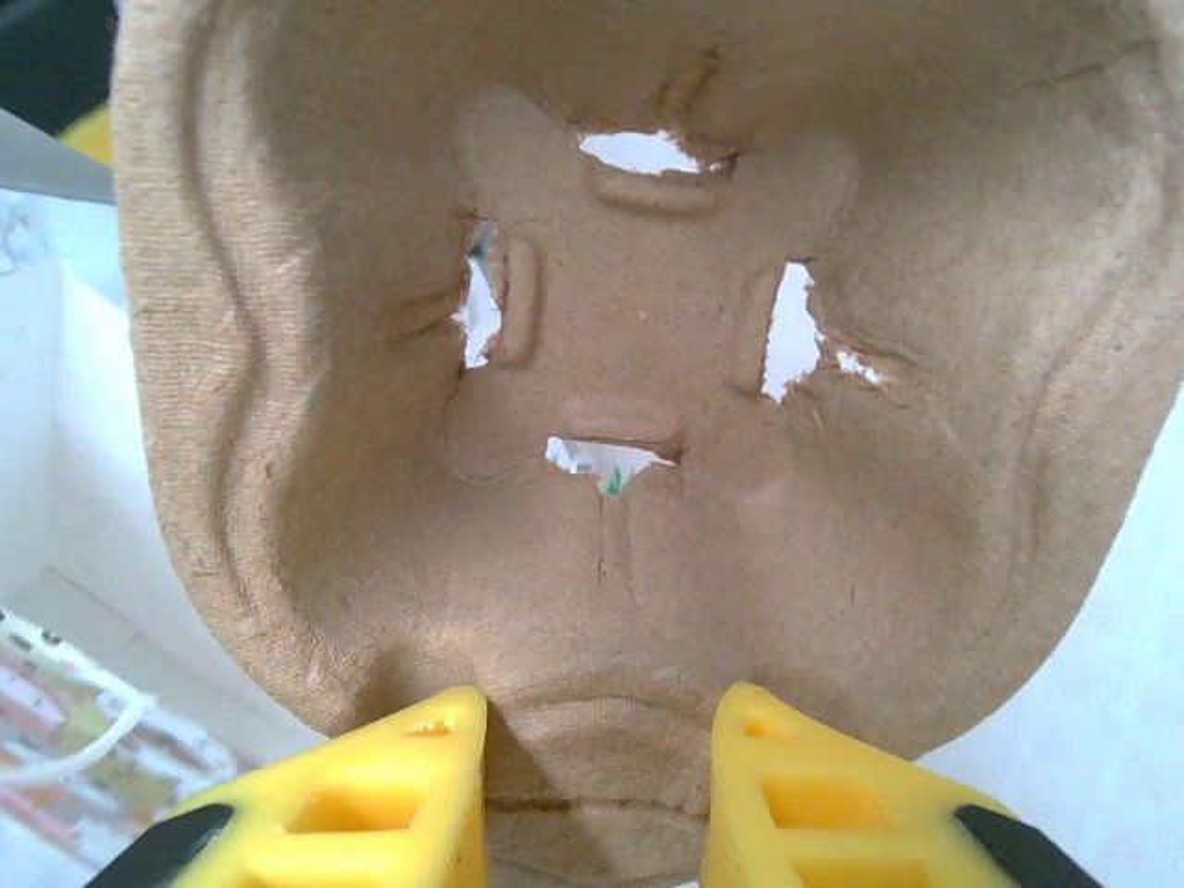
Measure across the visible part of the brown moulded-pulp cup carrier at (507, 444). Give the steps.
Actual size ≈ 10.5 cm
Opposite edges: (145, 444), (1153, 444)
Size in the image = 1153 - 145 = 1008 px
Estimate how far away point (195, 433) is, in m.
0.072
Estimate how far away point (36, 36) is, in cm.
22.9
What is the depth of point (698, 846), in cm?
8.7
